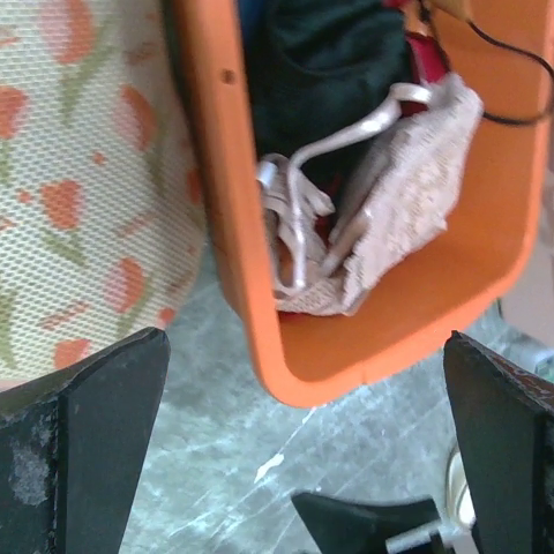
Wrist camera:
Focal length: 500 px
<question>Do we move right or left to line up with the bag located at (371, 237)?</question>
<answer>right</answer>
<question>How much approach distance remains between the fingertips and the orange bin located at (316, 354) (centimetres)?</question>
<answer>8.2 centimeters</answer>
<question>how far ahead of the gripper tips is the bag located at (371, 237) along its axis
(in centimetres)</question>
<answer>12.0 centimeters</answer>
